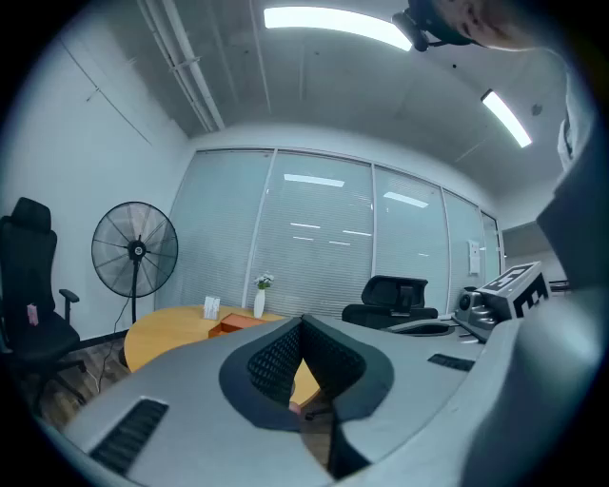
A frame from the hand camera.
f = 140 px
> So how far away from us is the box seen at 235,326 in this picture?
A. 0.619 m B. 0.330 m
A
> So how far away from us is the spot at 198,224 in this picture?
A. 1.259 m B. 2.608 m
A
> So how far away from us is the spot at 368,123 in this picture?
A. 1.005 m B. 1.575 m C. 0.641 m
B
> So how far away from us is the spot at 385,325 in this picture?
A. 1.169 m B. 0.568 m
B
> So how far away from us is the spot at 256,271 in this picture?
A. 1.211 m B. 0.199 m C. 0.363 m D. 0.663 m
A
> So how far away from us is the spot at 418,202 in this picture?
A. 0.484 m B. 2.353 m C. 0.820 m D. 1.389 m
D
